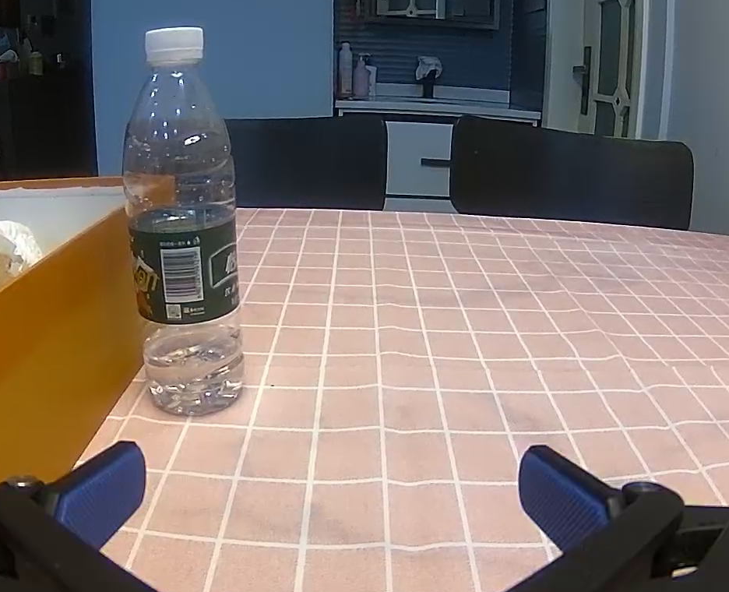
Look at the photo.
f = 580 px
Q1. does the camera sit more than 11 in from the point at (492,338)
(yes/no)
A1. yes

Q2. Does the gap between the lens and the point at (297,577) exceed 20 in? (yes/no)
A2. no

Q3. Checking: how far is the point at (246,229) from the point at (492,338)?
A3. approx. 15.0 in

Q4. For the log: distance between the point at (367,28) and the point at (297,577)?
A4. approx. 99.3 in

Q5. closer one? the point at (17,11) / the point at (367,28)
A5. the point at (367,28)

